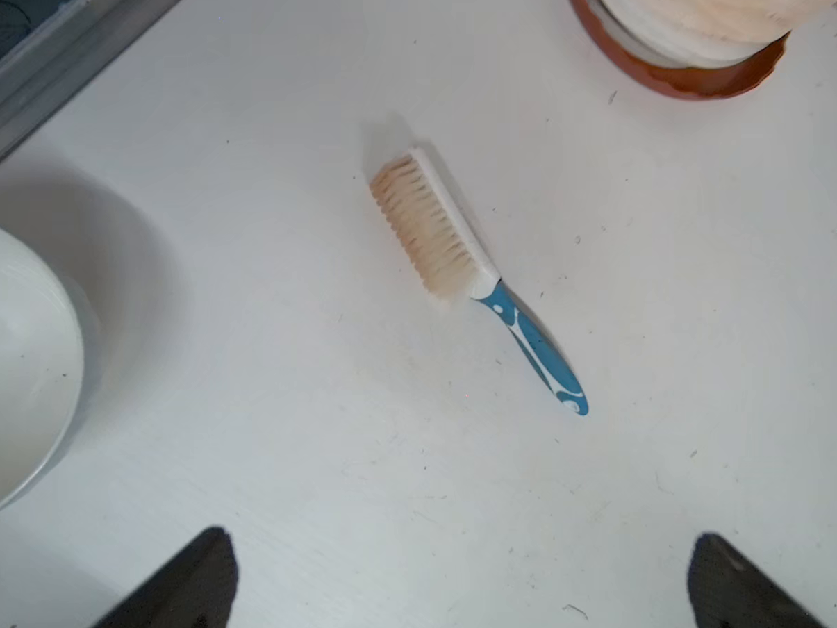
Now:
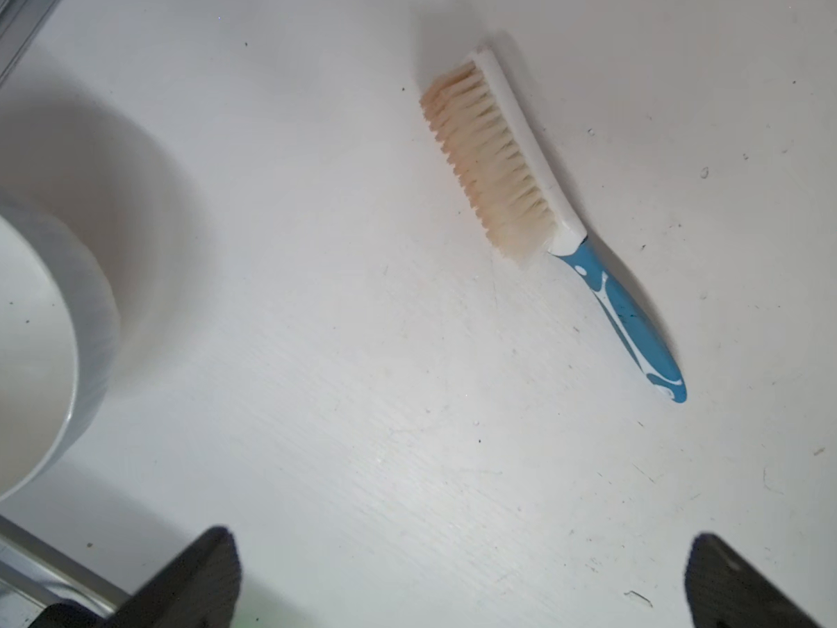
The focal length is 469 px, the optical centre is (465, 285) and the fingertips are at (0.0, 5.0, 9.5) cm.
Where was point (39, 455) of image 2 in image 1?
[8, 490]
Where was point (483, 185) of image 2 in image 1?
[421, 241]
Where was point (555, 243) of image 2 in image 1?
[477, 286]
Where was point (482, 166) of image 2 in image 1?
[420, 226]
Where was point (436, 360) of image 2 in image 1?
[384, 394]
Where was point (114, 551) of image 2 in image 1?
out of view
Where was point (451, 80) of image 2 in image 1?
[395, 166]
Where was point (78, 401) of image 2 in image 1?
[67, 432]
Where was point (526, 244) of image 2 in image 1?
[455, 285]
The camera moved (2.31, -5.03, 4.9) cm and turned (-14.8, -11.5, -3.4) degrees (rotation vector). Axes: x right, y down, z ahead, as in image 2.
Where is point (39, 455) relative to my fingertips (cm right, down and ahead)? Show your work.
Same point in image 1: (8, 490)
Lens distortion: small
Corrected for the turn = (8, 490) rotated by (14.8, 11.5, 3.4) degrees = (178, 320)
Disparity in x = 178 - 39 = 139 px
Pixels from centre = 178 - 465 = -287 px
Depth = (focal length · move right - pixels from centre · move ahead) / disparity = (469 · 2.31 - (-287) · 4.9) / 139 = (1083.39 - (-1406.3)) / 139 = 2489.69 / 139 = 17.9 cm
Right of the camera ≈ -16.3 cm
Down from the camera ≈ 6.1 cm
Offset = (right, down, depth) - fingertips = (-16.3, 6.1, 17.9) - (0.0, 5.0, 9.5) = (-16.3, 1.1, 8.4) cm
Would closing now pinch that exact spot? no
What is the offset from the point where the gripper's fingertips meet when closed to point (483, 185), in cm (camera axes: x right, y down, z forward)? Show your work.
Same point in image 1: (421, 241)
Lens distortion: small
Corrected for the turn = (421, 241) rotated by (14.8, 11.5, 3.4) degrees = (523, 112)
Disparity in y = 112 - 185 = -73 px
Pixels from centre = 112 - 285 = -173 px
Depth = (focal length · move down - pixels from centre · move ahead) / disparity = (469 · (-5.03) - (-173) · 4.9) / (-73) = (-2359.07 - (-847.7)) / (-73) = -1511.37 / (-73) = 20.7 cm
Right of the camera ≈ 0.8 cm
Down from the camera ≈ -4.1 cm
Offset = (right, down, depth) - fingertips = (0.8, -4.1, 20.7) - (0.0, 5.0, 9.5) = (0.8, -9.1, 11.2) cm
Would closing now pinch that exact spot? no
